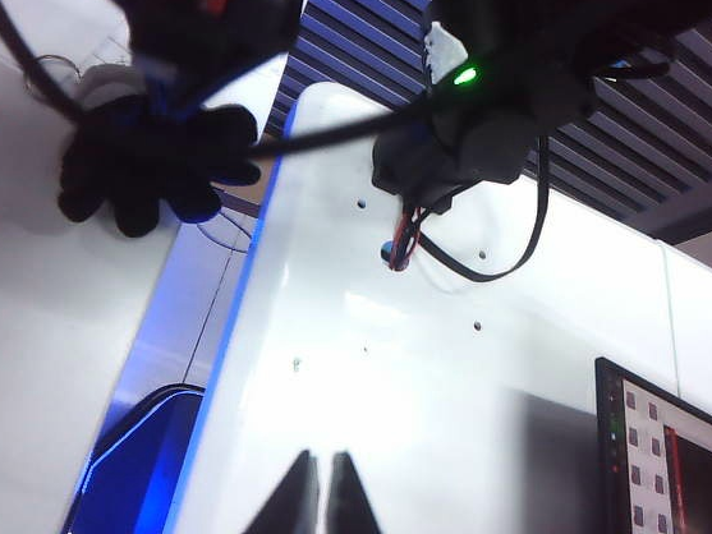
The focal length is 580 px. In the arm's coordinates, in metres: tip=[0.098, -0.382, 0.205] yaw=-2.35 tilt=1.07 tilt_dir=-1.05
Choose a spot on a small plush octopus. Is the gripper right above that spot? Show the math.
Small plush octopus: pixel (142, 170)
Where the gripper would land: (155, 506)
Offset right in the picture ≈ -0.038 m
Offset up in the picture ≈ 0.137 m
Picture right, in the arm's axes = (cos(yaw), sin(yaw)) = (cos(-2.35), sin(-2.35)) = (-0.703, -0.711)
Picture up, in the arm's axes = (-sin(yaw), cos(yaw)) = (0.711, -0.703)
Move = offset right * picture right + offset up * picture up = -0.038 * (-0.703, -0.711) + 0.137 * (0.711, -0.703) = (0.124, -0.069) m
Goal = tip + move = (0.098, -0.382) + (0.124, -0.069) = (0.222, -0.451) m
Length of the move = sqrt(0.124^2 + (-0.069)^2) = 0.142 m
Lined up (within 0.02 m)? 0.142 >= 0.02, so no
